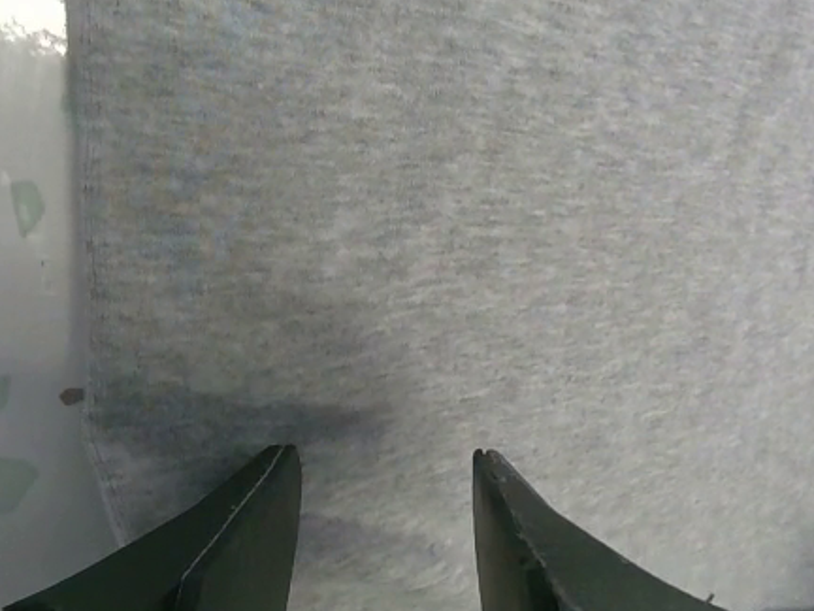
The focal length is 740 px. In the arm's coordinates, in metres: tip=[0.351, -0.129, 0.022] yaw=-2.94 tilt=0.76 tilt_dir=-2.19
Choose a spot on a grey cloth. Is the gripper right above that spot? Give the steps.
Grey cloth: pixel (562, 166)
Spot straight below the gripper: (343, 433)
Error right in the image ≈ 0.061 m
Error up in the image ≈ 0.054 m
Image right, in the arm's axes = (cos(yaw), sin(yaw)) = (cos(-2.94), sin(-2.94)) = (-0.980, -0.200)
Image up, in the arm's axes = (-sin(yaw), cos(yaw)) = (0.200, -0.980)
Move = error right × image right + error up × image up = 0.061 × (-0.980, -0.200) + 0.054 × (0.200, -0.980) = (-0.049, -0.065) m
Target = tip + move = (0.351, -0.129) + (-0.049, -0.065) = (0.302, -0.194) m
Distance to move = √((-0.049)² + (-0.065)²) = 0.081 m
Lined up (within 0.02 m)? 0.081 ≥ 0.02, so no
